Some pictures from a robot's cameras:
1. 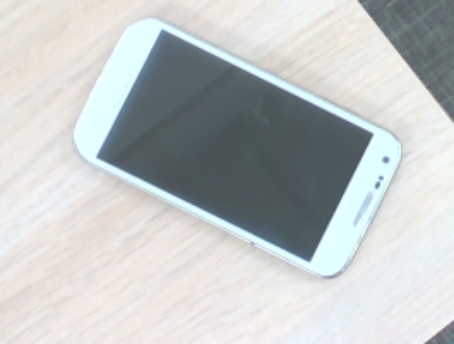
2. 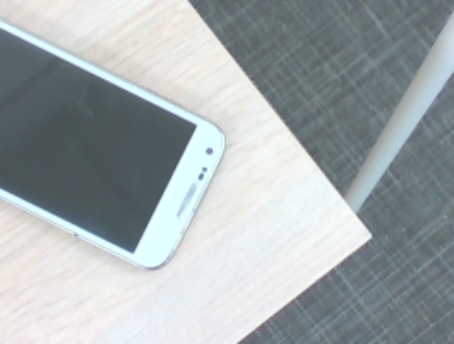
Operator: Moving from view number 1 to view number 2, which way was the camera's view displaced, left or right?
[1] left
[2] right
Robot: 2
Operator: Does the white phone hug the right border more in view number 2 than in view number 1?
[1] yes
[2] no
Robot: 2
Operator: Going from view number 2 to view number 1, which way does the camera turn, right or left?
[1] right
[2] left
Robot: 2
